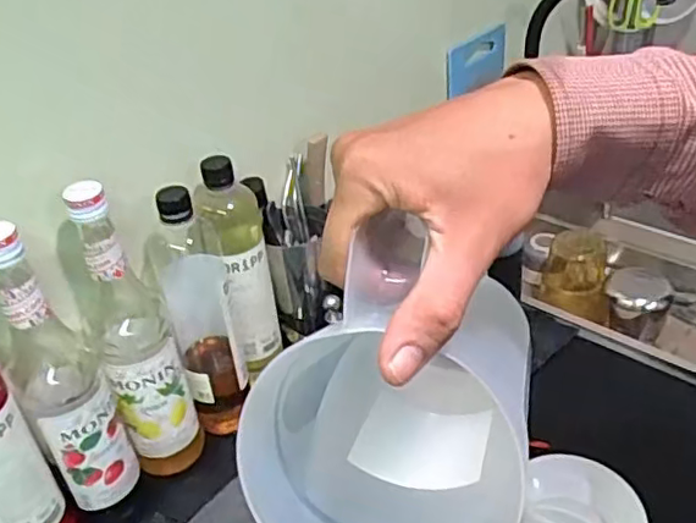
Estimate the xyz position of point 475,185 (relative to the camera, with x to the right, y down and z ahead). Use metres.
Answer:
(0.051, -0.030, 0.280)

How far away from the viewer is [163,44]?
135.4cm

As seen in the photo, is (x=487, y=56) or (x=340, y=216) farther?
(x=487, y=56)

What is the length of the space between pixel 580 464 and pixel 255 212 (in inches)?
15.38

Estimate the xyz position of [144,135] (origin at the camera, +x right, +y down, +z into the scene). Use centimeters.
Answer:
(-40.1, -24.9, 138.1)

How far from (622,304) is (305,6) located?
2.792 feet

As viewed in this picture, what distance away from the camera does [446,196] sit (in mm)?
278

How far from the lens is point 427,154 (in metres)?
0.284

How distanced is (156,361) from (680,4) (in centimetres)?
107.5

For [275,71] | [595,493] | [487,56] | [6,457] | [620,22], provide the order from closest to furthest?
[6,457] → [595,493] → [487,56] → [620,22] → [275,71]

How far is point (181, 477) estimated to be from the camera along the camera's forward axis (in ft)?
2.365

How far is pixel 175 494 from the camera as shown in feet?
2.325

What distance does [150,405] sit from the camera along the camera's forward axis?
65.3 cm

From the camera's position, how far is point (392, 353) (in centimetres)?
26.2

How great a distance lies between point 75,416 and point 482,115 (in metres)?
0.449

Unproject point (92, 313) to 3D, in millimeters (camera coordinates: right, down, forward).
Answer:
(-232, 47, 634)

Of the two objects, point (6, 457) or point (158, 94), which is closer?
point (6, 457)

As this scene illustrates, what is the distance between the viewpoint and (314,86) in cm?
149.1

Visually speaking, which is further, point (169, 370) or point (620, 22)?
point (620, 22)

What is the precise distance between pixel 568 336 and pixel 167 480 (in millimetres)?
479

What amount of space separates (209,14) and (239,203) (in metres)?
0.783

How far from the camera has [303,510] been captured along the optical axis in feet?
1.107

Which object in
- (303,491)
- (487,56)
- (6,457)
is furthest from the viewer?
(487,56)
